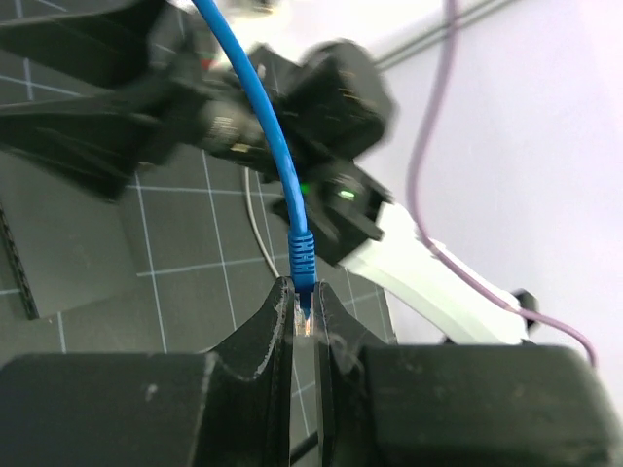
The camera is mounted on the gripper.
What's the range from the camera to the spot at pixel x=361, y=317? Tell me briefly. 79.5 centimeters from the camera.
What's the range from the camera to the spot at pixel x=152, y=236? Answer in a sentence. That's 47.0 centimeters.
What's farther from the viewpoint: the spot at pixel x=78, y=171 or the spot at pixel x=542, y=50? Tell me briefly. the spot at pixel x=542, y=50
